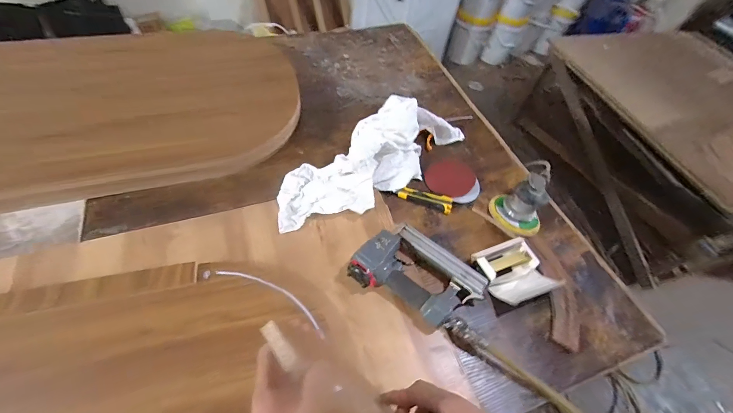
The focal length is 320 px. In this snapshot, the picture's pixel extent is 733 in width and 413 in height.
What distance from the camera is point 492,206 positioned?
0.730m

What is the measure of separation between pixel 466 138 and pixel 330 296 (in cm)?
55.9

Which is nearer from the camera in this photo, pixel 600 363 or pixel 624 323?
pixel 600 363

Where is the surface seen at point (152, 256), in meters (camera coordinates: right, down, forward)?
(-0.411, 0.096, 0.610)

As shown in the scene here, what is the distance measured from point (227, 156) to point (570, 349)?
877mm

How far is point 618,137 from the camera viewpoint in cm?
183.8

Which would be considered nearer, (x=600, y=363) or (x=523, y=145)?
(x=600, y=363)

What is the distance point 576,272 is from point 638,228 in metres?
1.442

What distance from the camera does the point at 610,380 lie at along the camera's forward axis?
1379mm

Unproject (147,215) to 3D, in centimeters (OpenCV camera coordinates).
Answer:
(-46.4, 1.9, 67.3)

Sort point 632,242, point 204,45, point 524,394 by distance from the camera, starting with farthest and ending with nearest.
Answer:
point 632,242 → point 204,45 → point 524,394

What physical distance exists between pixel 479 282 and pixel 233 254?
485 millimetres

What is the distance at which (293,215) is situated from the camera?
0.674 metres

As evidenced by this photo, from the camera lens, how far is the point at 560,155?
7.260 feet

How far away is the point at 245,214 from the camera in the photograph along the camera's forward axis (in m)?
0.699

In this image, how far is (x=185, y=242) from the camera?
0.645 m

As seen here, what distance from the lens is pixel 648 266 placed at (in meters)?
1.770

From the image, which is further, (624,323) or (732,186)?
(732,186)

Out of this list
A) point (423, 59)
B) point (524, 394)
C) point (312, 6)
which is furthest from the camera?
point (312, 6)

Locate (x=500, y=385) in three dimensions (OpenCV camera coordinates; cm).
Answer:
(23.0, 30.6, 54.4)

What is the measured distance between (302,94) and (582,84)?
1659mm

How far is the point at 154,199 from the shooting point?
0.696 metres

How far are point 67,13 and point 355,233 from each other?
206.2 centimetres
